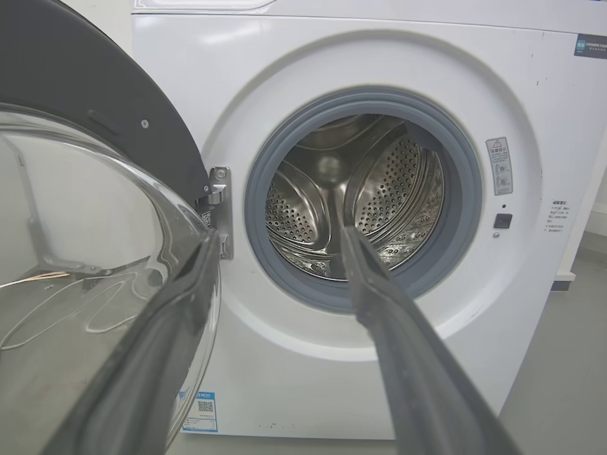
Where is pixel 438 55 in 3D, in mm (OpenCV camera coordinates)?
(167, -213, 379)

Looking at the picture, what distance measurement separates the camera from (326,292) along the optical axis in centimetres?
51.5

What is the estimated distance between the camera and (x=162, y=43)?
1.156ft

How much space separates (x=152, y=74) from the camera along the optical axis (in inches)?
14.30

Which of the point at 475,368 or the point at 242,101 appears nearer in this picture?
the point at 242,101

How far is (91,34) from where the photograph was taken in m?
0.216

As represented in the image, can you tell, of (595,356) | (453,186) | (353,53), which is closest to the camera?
(353,53)

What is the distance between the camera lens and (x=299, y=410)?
57.6cm

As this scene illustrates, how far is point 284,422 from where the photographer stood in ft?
1.931

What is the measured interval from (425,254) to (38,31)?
529 mm

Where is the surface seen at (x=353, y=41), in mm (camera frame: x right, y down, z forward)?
(61, -228, 372)

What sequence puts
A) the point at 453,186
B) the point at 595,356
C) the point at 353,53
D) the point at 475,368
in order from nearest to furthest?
the point at 353,53 < the point at 453,186 < the point at 475,368 < the point at 595,356

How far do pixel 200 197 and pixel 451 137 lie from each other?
33.8 centimetres

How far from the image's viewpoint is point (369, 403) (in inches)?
22.56

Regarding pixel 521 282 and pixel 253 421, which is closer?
pixel 521 282

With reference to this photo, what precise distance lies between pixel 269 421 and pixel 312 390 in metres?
0.116

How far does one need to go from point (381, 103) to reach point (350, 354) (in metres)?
0.400

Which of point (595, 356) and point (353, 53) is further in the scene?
point (595, 356)

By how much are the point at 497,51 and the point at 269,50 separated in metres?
0.276

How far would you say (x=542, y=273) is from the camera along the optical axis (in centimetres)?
47.7

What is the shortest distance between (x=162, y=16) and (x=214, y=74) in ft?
0.284

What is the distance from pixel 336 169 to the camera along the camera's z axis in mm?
818

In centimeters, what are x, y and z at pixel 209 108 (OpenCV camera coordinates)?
(-11.9, -15.1, 38.2)
